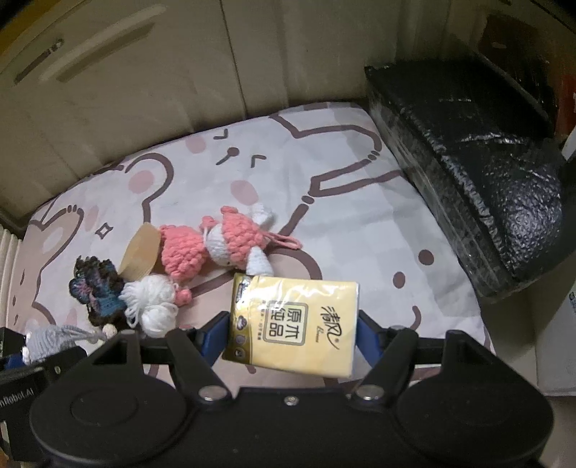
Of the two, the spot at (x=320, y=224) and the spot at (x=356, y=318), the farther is the spot at (x=320, y=224).
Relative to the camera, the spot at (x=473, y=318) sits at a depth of 235 millimetres.
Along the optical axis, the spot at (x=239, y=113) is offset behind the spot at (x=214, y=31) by 134 millimetres.
